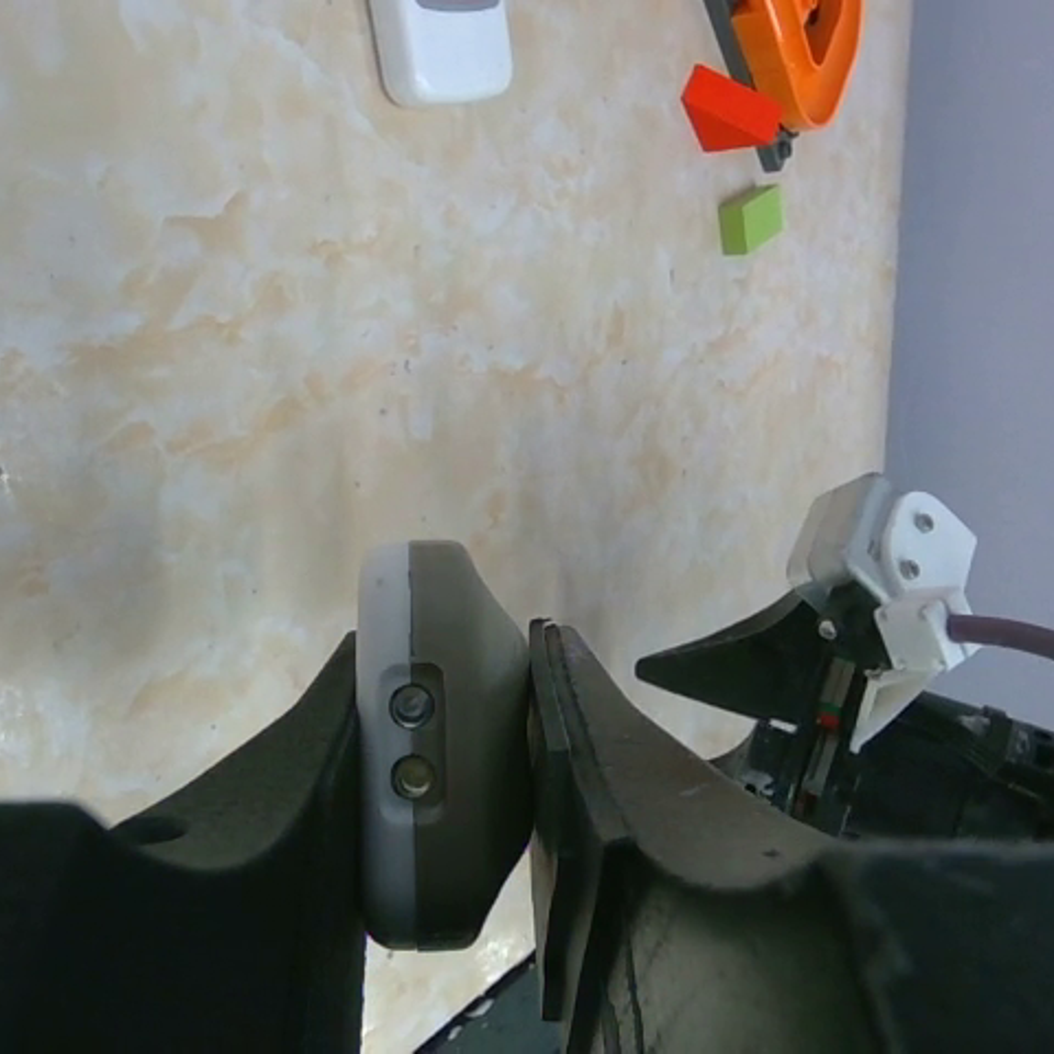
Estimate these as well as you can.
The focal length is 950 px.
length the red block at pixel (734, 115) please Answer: Best guess, 49 mm.
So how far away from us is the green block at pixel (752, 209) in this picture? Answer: Roughly 493 mm.
